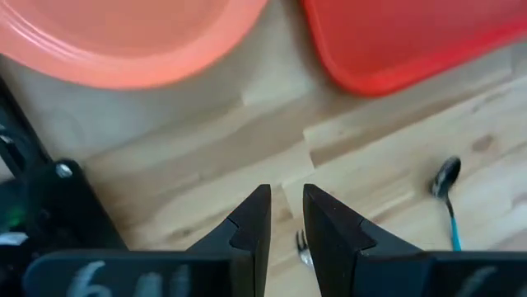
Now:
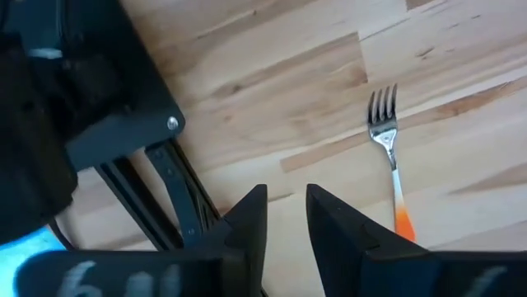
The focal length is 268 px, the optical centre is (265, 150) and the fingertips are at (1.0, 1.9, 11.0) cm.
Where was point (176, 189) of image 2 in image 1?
out of view
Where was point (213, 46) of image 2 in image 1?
[165, 202]
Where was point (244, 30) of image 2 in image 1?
[190, 188]
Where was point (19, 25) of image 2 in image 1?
out of view
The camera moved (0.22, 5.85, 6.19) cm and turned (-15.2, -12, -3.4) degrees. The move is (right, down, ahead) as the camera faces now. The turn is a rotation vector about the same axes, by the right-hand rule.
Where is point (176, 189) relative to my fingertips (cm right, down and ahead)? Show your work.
In image 1: out of view, so can't triangulate
Depth by eye ≈ 24.5 cm
Right of the camera = (x - centre x) · depth / focal length = (176 - 265) · 24.5 / 268 = -8.1 cm
Down from the camera = (y - centre y) · depth / focal length = (189 - 150) · 24.5 / 268 = 3.6 cm
Offset = (right, down, depth) - fingertips = (-8.1, 3.6, 24.5) - (1.0, 1.9, 11.0) = (-9.1, 1.7, 13.5) cm
Between the fingers? no
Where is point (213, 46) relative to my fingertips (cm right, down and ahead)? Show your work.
In image 1: (165, 202)
Lens distortion: small
With the camera's turn undone = (165, 202) rotated by (15.2, 12, 3.4) degrees = (226, 125)
Disparity in y = 125 - 46 = 79 px
Pixels from centre = 125 - 150 = -25 px
Depth = (focal length · move down - pixels from centre · move ahead) / disparity = (268 · 5.85 - (-25) · 6.19) / 79 = (1567.8 - (-154.75)) / 79 = 1722.55 / 79 = 21.8 cm
Right of the camera = (x - centre x) · depth / focal length = (213 - 265) · 21.8 / 268 = -4.2 cm
Down from the camera = (y - centre y) · depth / focal length = (46 - 150) · 21.8 / 268 = -8.5 cm
Offset = (right, down, depth) - fingertips = (-4.2, -8.5, 21.8) - (1.0, 1.9, 11.0) = (-5.2, -10.4, 10.8) cm
Between the fingers? no
